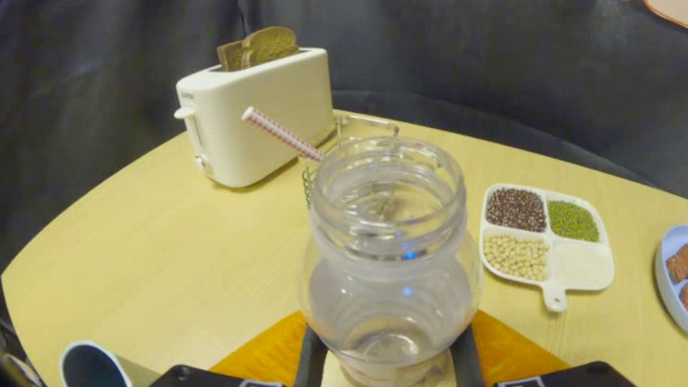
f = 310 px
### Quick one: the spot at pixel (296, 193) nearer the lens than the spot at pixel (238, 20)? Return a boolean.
true

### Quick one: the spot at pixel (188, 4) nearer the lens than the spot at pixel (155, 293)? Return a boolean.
false

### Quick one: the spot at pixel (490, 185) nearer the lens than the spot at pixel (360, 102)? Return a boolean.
true

